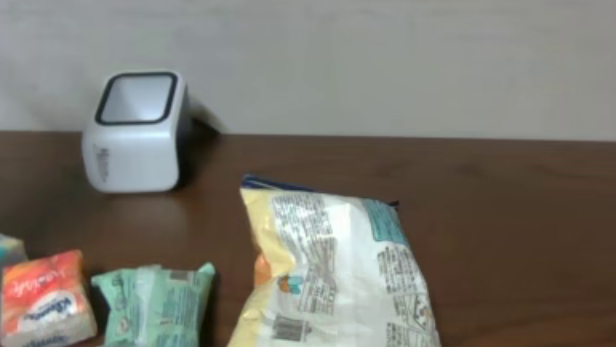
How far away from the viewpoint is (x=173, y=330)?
295mm

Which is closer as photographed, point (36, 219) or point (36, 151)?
point (36, 219)

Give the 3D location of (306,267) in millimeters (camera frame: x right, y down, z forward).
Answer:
(-1, 59, 321)

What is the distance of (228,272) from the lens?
392 mm

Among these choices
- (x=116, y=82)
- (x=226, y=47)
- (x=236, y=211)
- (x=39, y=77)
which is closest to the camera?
(x=236, y=211)

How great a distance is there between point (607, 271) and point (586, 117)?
0.26m

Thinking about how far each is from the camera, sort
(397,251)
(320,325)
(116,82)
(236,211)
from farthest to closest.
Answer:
(116,82) > (236,211) > (397,251) > (320,325)

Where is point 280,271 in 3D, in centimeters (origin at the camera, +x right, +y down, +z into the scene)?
(-1.6, 6.0, 31.7)

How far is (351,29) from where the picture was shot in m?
0.56

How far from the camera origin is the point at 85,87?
641 millimetres

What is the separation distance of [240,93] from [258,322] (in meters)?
0.39

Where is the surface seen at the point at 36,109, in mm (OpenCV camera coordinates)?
(-335, -78, 664)

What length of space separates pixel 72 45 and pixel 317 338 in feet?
1.67

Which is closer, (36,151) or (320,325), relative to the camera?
(320,325)

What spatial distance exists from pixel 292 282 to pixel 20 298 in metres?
0.18

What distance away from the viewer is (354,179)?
0.52 m

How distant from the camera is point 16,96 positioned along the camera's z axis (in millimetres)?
659

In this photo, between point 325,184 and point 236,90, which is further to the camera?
point 236,90

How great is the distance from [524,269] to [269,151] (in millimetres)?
307

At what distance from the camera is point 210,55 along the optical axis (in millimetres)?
601

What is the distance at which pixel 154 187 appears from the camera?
0.51 m

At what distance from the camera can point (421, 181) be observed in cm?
50.8

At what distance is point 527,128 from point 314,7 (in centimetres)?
27.4
